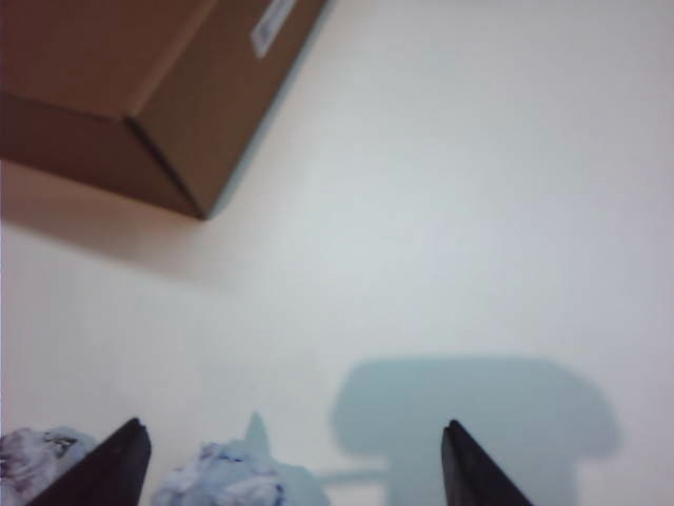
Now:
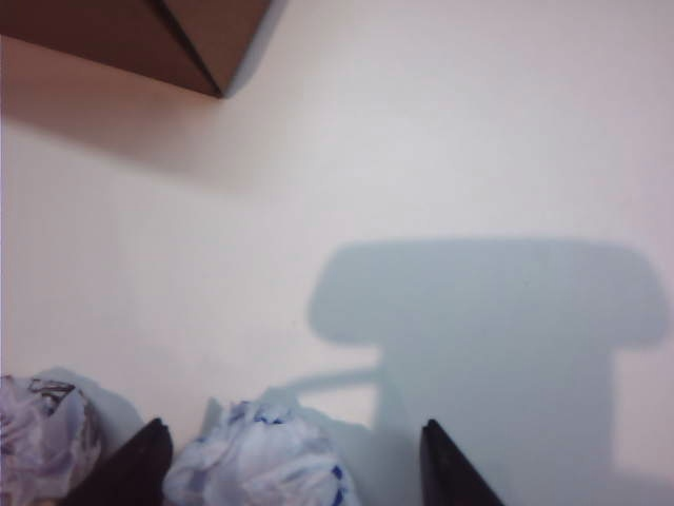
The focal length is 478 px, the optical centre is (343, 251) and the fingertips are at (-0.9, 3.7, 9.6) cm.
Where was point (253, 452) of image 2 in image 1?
[218, 480]
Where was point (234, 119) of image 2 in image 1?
[214, 235]
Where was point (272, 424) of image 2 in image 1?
[233, 461]
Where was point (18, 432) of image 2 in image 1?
[34, 470]
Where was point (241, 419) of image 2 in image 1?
[210, 456]
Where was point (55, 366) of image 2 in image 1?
[60, 425]
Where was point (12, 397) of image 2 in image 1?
[31, 444]
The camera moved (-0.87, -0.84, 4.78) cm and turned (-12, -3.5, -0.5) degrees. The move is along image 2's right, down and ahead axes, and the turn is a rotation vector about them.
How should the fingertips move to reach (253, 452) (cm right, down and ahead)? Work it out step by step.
In image 1: (218, 480)
Lens distortion: small
Corrected for the turn = (218, 480) rotated by (12, 3.5, 0.5) degrees = (255, 364)
Disparity in y = 364 − 452 = -88 px
Pixels from centre = 364 − 251 = 113 px
Depth = (focal length × move down − pixels from centre × move ahead) / disparity = (478 × (-0.84) − 113 × 4.78) / (-88) = (-401.52 − 540.14) / (-88) = -941.66 / (-88) = 10.7 cm
Right of the camera = (x − centre x) × depth / focal length = (253 − 343) × 10.7 / 478 = -2.0 cm
Down from the camera = (y − centre y) × depth / focal length = (452 − 251) × 10.7 / 478 = 4.5 cm
From the fingertips = (right, down, depth) − fingertips = (-2.0, 4.5, 10.7) − (-0.9, 3.7, 9.6) = (-1.1, 0.8, 1.1) cm
Is that point where the fingertips would close? maybe
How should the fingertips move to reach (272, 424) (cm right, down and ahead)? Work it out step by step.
In image 1: (233, 461)
Lens distortion: small
Corrected for the turn = (233, 461) rotated by (12, 3.5, 0.5) degrees = (268, 348)
Disparity in y = 348 − 424 = -76 px
Pixels from centre = 348 − 251 = 97 px
Depth = (focal length × move down − pixels from centre × move ahead) / disparity = (478 × (-0.84) − 97 × 4.78) / (-76) = (-401.52 − 463.66) / (-76) = -865.18 / (-76) = 11.4 cm
Right of the camera = (x − centre x) × depth / focal length = (272 − 343) × 11.4 / 478 = -1.7 cm
Down from the camera = (y − centre y) × depth / focal length = (424 − 251) × 11.4 / 478 = 4.1 cm
From the fingertips = (right, down, depth) − fingertips = (-1.7, 4.1, 11.4) − (-0.9, 3.7, 9.6) = (-0.8, 0.4, 1.8) cm
Is that point where the fingertips would close? maybe
